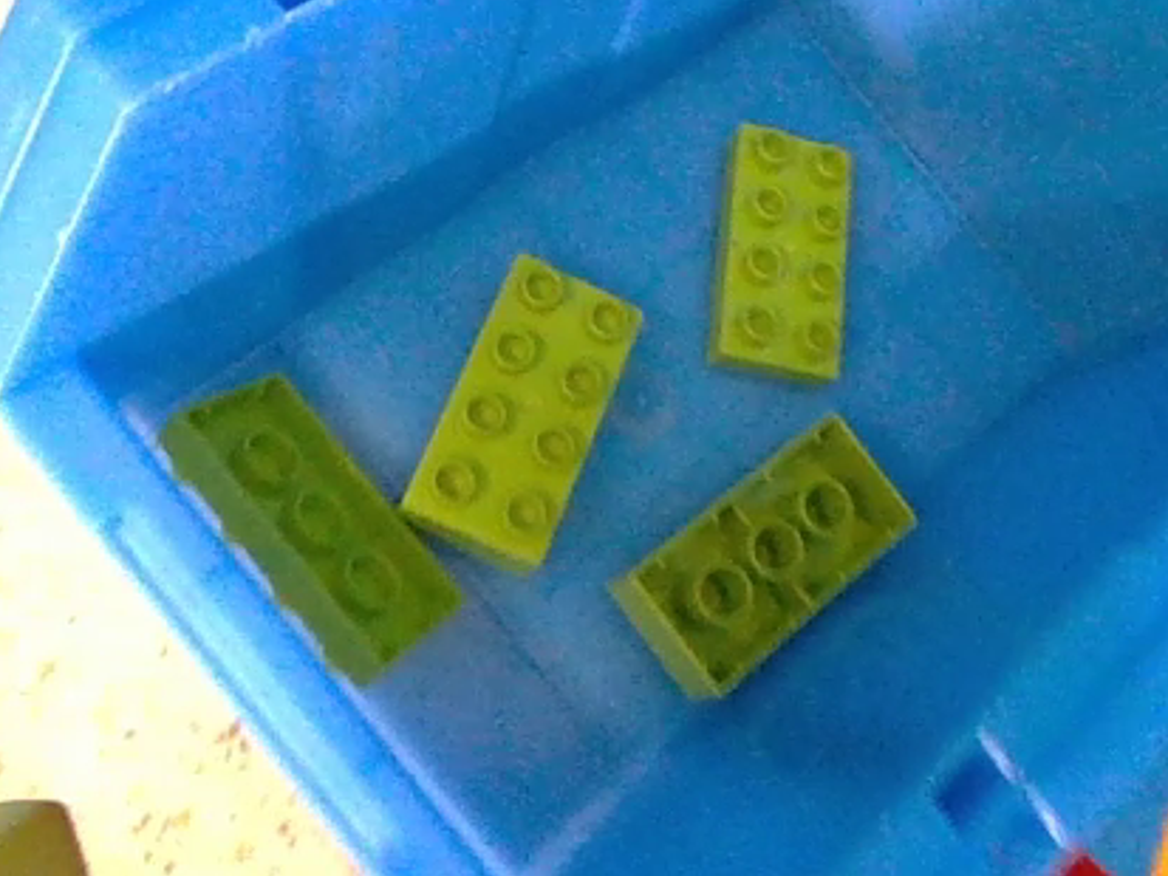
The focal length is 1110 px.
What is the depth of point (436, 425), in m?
0.235
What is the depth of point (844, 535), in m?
0.249
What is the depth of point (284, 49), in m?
0.154
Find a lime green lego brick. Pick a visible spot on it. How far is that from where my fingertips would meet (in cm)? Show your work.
Where the fingertips would meet: pixel (617, 857), depth ≈ 9.3 cm
Lime green lego brick: pixel (343, 560), depth ≈ 22.2 cm
Ahead = object depth - fingertip depth = 22.2 - 9.3 = 12.9 cm
Right of the fingertips ≈ -5.3 cm
Down from the fingertips ≈ -1.2 cm
Distance = √(ahead² + right² + down²) = √(12.9² + (-5.3)² + (-1.2)²) = 14.0 cm
